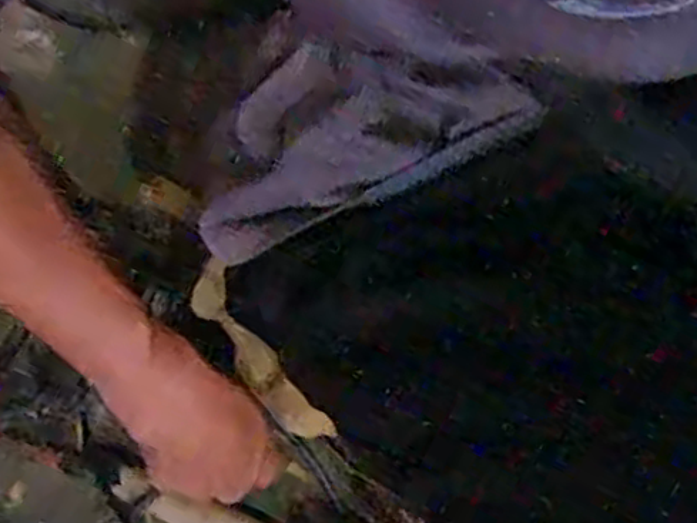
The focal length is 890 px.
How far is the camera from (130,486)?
60.9cm

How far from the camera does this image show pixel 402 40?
12.49 inches

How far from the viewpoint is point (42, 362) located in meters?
0.630

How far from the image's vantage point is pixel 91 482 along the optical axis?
2.019 feet

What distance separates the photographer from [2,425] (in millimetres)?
611

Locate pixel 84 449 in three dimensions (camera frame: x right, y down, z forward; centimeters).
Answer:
(-18.6, 13.3, 62.2)

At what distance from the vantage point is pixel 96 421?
2.048 ft

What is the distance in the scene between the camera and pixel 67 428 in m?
0.624

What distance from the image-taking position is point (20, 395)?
620mm

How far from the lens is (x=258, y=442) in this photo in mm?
501
